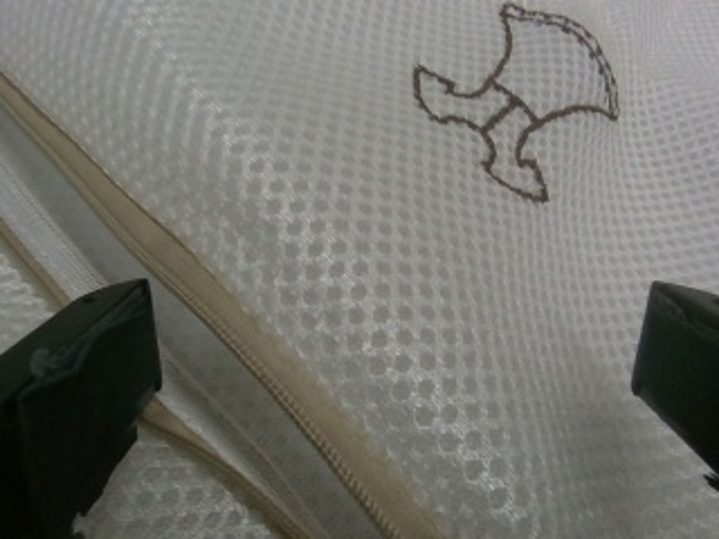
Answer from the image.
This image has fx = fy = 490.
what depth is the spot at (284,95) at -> 112 mm
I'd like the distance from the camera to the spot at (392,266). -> 99 mm
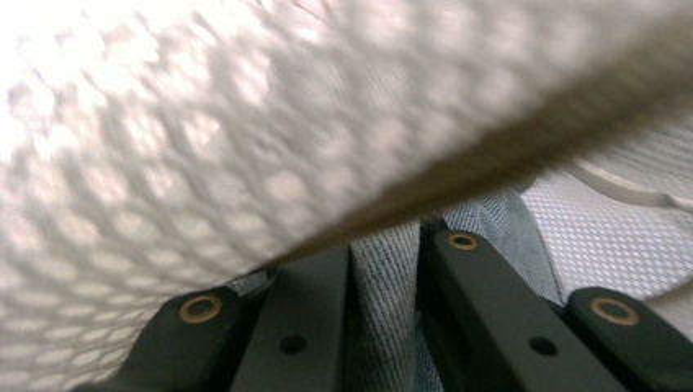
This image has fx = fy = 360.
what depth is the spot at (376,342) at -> 73 mm
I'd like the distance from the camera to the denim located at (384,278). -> 72 mm
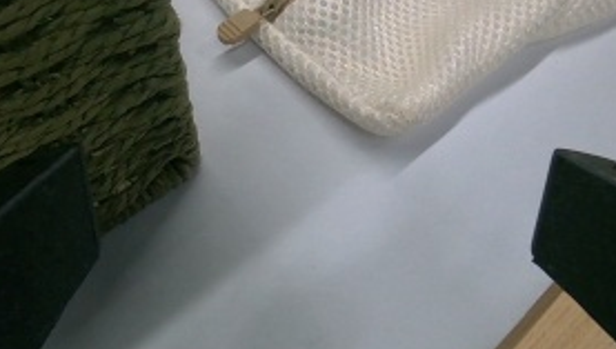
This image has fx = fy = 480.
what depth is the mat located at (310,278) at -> 140 mm
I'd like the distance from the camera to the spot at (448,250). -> 149 mm
